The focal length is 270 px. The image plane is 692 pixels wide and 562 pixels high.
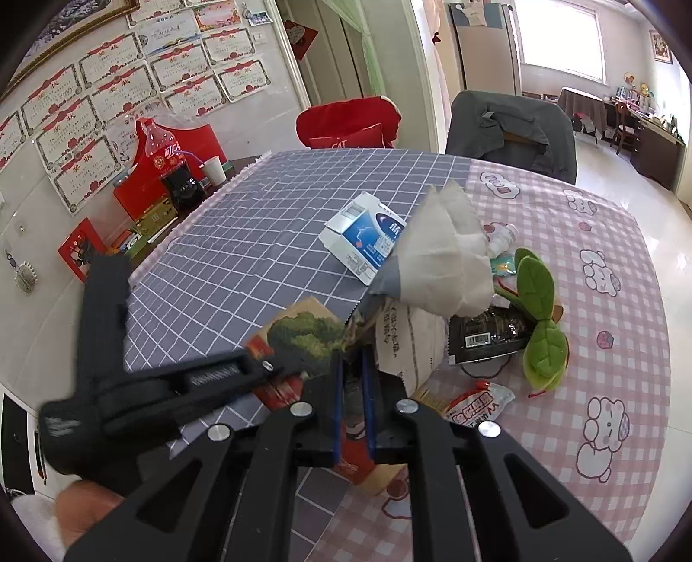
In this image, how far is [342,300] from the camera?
296 mm

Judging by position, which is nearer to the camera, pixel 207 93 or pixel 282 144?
pixel 207 93

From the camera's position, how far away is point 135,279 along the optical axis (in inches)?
18.73

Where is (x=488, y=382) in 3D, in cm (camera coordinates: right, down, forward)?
(11.1, 7.4, 18.2)

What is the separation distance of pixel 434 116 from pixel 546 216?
1.958 meters

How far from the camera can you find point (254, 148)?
1.106 metres

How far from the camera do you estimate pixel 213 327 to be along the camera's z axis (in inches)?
12.53

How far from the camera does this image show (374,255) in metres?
0.319

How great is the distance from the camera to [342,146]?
0.917 m

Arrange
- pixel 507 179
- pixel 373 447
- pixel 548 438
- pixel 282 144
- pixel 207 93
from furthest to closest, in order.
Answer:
pixel 282 144 → pixel 207 93 → pixel 507 179 → pixel 548 438 → pixel 373 447

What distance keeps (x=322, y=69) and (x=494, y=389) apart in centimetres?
240.4

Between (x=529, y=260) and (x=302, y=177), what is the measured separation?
517 millimetres

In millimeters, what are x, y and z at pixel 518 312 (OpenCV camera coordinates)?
(148, 20, 197)

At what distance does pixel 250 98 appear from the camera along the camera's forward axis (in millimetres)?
965

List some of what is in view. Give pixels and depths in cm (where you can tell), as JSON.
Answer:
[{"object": "newspaper wrap", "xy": [437, 277]}, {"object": "table", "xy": [242, 242], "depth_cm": 43.8}]

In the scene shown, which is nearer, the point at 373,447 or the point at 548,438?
the point at 373,447

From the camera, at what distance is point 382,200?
16.34 inches

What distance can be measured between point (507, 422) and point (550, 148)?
964 millimetres
